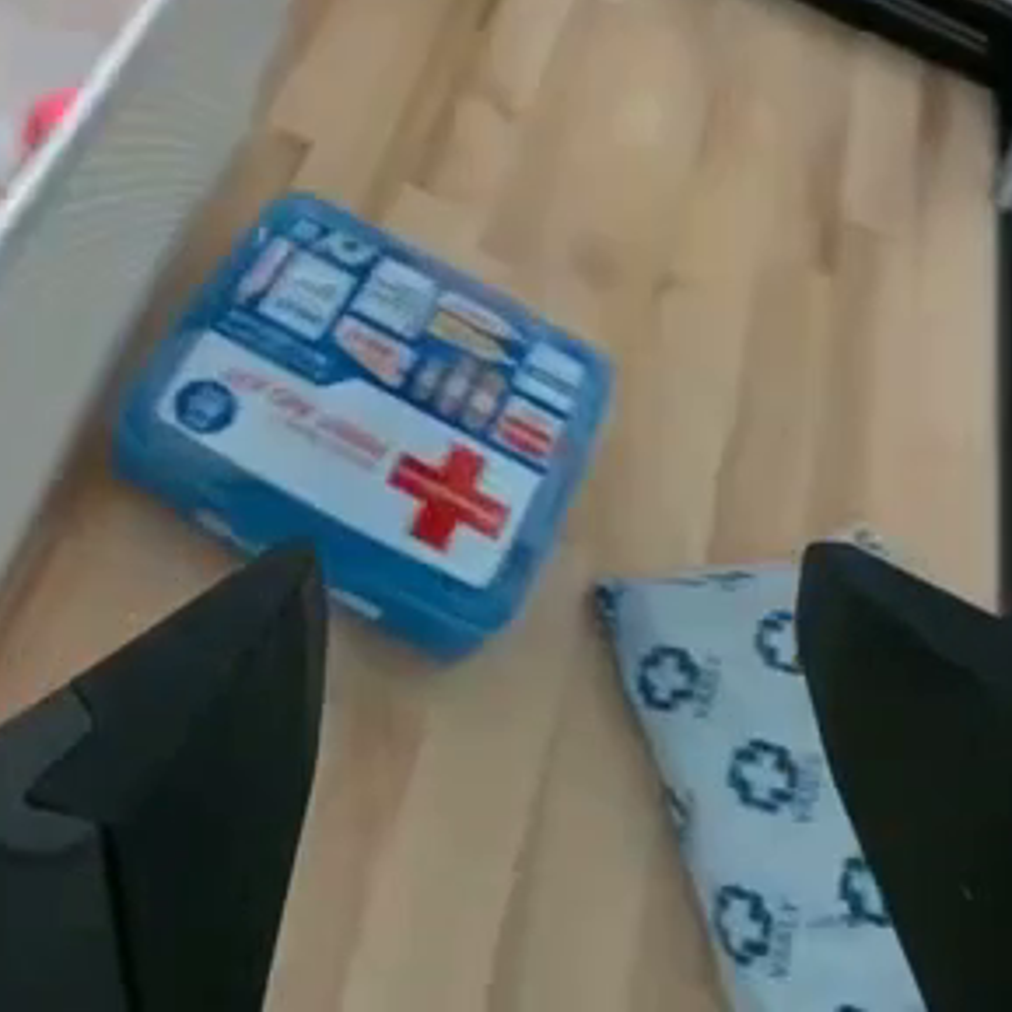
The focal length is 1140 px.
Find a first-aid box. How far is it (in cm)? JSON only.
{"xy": [365, 404], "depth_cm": 40.9}
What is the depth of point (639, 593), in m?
0.429
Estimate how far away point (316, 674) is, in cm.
10.1
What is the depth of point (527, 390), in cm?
43.4
